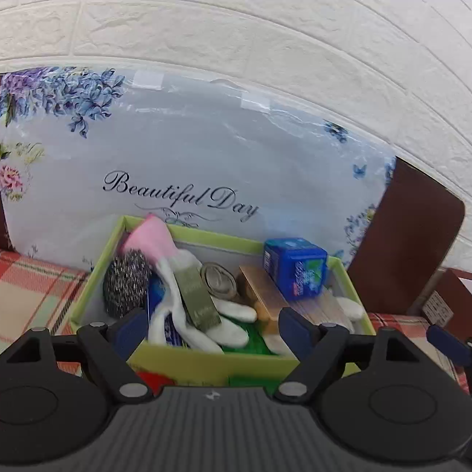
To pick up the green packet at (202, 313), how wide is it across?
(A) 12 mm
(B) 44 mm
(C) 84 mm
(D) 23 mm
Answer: (D)
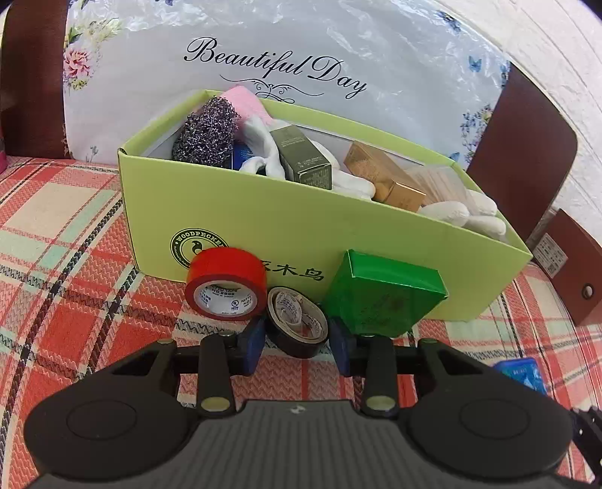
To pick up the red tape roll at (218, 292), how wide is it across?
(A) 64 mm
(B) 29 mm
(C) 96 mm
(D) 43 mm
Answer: (D)
